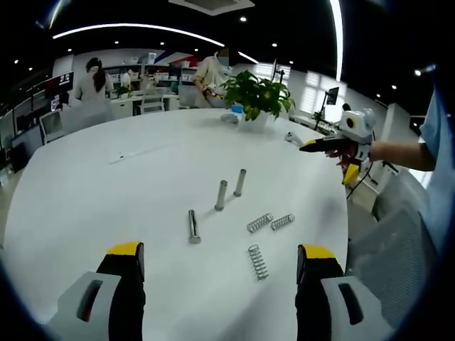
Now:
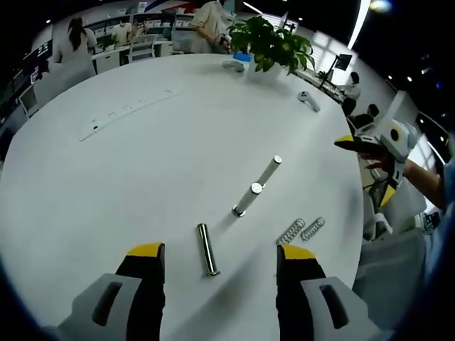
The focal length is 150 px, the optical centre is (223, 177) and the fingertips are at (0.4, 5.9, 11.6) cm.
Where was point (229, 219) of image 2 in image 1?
[212, 211]
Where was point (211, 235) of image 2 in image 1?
[197, 218]
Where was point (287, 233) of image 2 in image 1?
[257, 220]
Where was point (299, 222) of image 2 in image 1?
[269, 215]
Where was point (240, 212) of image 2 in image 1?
[220, 207]
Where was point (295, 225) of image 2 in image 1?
[265, 217]
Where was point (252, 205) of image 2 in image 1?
[230, 204]
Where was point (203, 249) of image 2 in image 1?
[189, 223]
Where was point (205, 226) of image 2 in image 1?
[192, 211]
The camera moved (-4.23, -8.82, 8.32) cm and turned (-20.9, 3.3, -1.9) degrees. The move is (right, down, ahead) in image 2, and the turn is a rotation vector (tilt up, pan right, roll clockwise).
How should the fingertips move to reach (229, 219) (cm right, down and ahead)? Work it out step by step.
Match in image 1: (212, 211)
Lens distortion: small
With the camera's turn undone = (212, 211) rotated by (20.9, -3.3, 1.9) degrees = (203, 155)
Shift in y = 155 − 219 = -64 px
Pixels from centre = 155 − 177 = -22 px
Depth = (focal length × move down − pixels from centre × move ahead) / shift = (150 × (-8.82) − (-22) × 8.32) / (-64) = (-1323 − (-183.04)) / (-64) = -1139.96 / (-64) = 17.8 cm
Right of the camera = (x − centre x) × depth / focal length = (229 − 223) × 17.8 / 150 = 0.7 cm
Down from the camera = (y − centre y) × depth / focal length = (219 − 177) × 17.8 / 150 = 5.0 cm
From the fingertips = (right, down, depth) − fingertips = (0.7, 5.0, 17.8) − (0.4, 5.9, 11.6) = (0.3, -0.9, 6.2) cm
Between the fingers? no
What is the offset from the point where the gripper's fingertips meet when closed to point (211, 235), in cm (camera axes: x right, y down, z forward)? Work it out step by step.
Match in image 1: (197, 218)
Lens distortion: small
With the camera's turn undone = (197, 218) rotated by (20.9, -3.3, 1.9) degrees = (188, 161)
Shift in y = 161 − 235 = -74 px
Pixels from centre = 161 − 177 = -16 px
Depth = (focal length × move down − pixels from centre × move ahead) / shift = (150 × (-8.82) − (-16) × 8.32) / (-74) = (-1323 − (-133.12)) / (-74) = -1189.88 / (-74) = 16.1 cm
Right of the camera ≈ -1.4 cm
Down from the camera ≈ 6.6 cm
From the fingertips = (right, down, depth) − fingertips = (-1.4, 6.6, 16.1) − (0.4, 5.9, 11.6) = (-1.8, 0.7, 4.5) cm
Between the fingers? no
